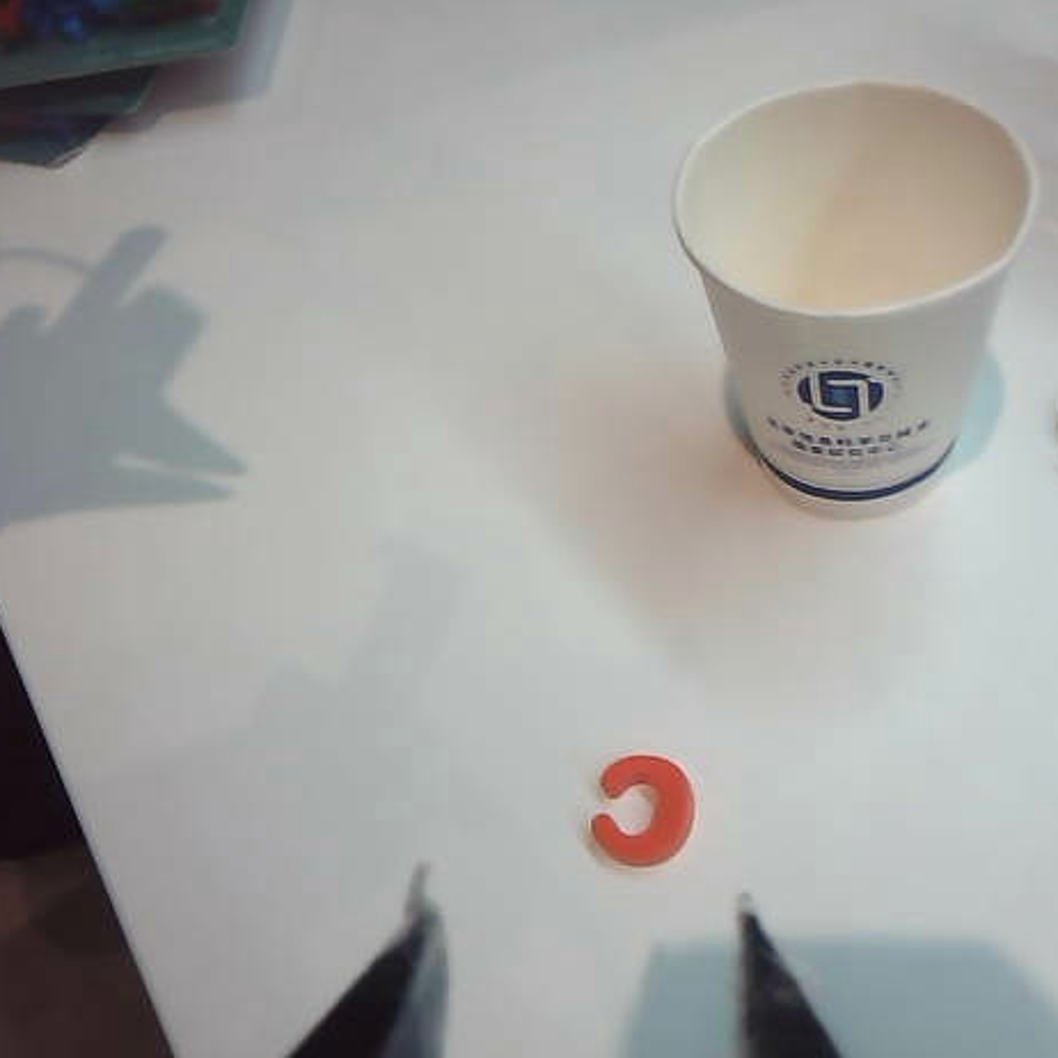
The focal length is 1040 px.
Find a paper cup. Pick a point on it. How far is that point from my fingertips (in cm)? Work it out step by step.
Where the fingertips would meet: at (584, 929), depth: about 9.6 cm
Paper cup: at (848, 216), depth: about 25.7 cm
Ahead = object depth - fingertip depth = 25.7 - 9.6 = 16.1 cm
Right of the fingertips: about 5.0 cm
Down from the fingertips: about -11.3 cm
Straight-line distance = sqrt(ahead^2 + right^2 + down^2) = sqrt(16.1^2 + 5.0^2 + (-11.3)^2) = 20.3 cm
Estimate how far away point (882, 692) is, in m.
0.24
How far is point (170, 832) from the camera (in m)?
0.25
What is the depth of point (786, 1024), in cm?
8.2
